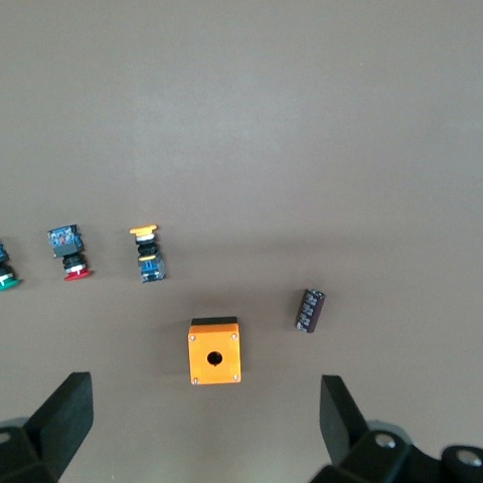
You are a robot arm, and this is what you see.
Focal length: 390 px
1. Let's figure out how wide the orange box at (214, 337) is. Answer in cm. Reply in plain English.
I'd say 7.0 centimetres.
